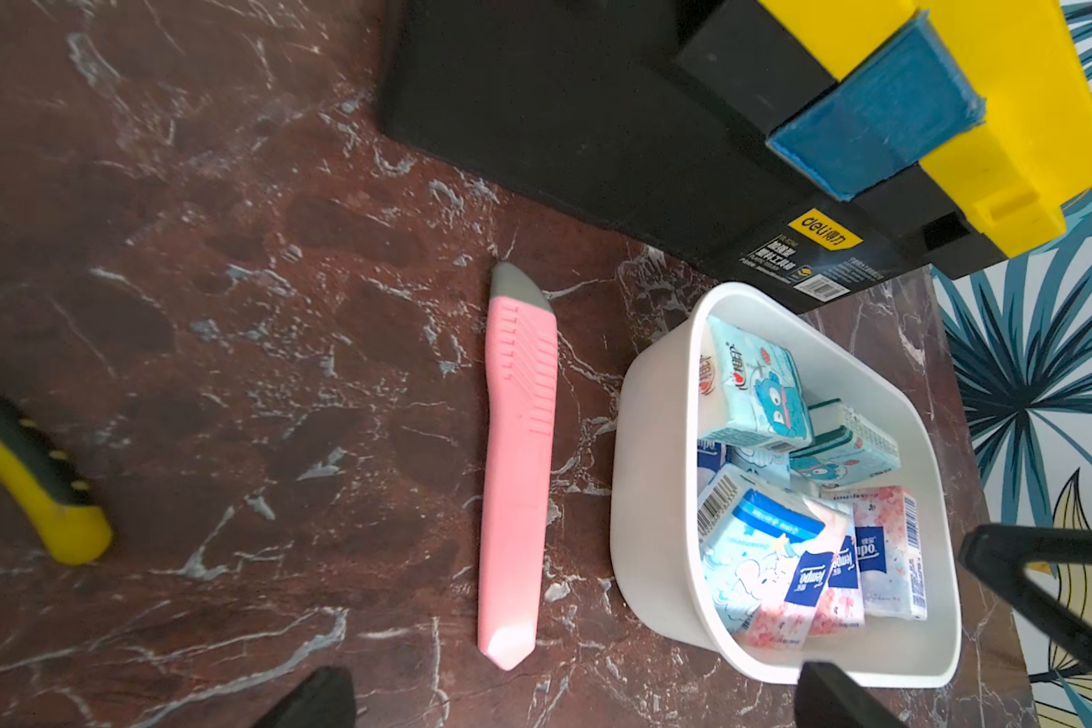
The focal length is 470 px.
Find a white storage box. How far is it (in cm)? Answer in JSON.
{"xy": [893, 653], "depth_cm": 27.5}
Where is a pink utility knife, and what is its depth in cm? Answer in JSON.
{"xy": [521, 321], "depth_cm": 20.9}
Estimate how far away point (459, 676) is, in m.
0.176
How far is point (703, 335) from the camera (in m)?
0.224
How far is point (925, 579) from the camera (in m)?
0.296
